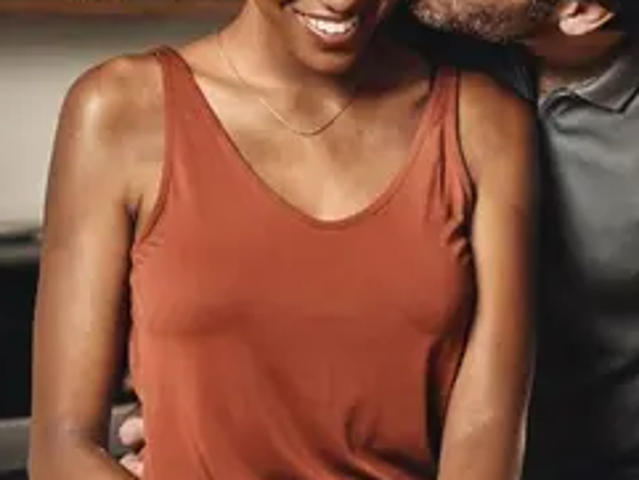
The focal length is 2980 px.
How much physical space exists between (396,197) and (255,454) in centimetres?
26

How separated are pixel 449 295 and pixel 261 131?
0.22 meters

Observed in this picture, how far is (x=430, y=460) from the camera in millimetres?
2704

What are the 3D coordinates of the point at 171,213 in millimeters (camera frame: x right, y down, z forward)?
(-129, -23, 2618)

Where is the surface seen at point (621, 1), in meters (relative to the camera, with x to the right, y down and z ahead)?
(0.27, -0.21, 2.67)

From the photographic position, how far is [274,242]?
8.58 ft

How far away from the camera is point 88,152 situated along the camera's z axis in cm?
263

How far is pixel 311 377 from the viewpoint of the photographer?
8.63 ft

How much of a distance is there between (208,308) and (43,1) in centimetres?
197

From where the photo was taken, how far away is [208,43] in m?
2.73

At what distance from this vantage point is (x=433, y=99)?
2733 millimetres

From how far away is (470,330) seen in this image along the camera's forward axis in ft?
8.80

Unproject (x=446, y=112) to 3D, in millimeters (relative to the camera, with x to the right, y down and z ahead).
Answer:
(116, -116, 2720)

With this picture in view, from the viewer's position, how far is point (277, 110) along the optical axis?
2674 mm

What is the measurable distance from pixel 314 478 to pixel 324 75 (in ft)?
1.18

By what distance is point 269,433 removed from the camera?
8.66ft

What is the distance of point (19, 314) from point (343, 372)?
1.71 m

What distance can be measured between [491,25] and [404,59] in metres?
0.11
